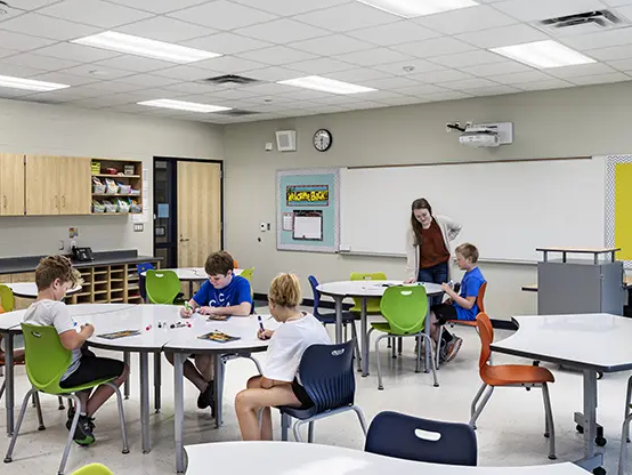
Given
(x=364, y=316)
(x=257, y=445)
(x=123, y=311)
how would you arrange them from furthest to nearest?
1. (x=364, y=316)
2. (x=123, y=311)
3. (x=257, y=445)

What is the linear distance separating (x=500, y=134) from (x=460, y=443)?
22.1ft

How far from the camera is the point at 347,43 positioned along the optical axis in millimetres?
5863

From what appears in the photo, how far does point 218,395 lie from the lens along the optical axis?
4642 millimetres

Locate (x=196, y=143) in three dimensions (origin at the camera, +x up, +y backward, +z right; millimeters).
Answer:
(1471, -10747, -1869)

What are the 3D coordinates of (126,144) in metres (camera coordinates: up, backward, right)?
(1.32, -9.67, -2.70)

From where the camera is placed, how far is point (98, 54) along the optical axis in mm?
6001

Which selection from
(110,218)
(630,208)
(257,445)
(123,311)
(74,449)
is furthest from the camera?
(110,218)

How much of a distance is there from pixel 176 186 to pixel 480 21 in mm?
6235

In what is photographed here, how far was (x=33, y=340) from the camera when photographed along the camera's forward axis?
12.5 ft

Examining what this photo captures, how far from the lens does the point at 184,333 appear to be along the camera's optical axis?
13.6ft

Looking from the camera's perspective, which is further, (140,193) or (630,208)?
(140,193)

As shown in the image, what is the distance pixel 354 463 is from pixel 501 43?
4697 millimetres

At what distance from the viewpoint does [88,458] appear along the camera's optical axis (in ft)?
13.4

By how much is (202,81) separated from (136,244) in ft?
11.1

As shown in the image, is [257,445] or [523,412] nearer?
[257,445]

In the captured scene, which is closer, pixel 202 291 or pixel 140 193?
pixel 202 291

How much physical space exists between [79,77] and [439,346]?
4537mm

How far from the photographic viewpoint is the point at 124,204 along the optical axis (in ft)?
30.9

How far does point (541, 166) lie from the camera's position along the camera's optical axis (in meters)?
8.33

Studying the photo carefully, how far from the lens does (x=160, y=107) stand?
9.17 m

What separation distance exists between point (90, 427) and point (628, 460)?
3.35m

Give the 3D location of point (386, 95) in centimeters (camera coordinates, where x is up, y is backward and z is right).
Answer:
(171, -848, 84)
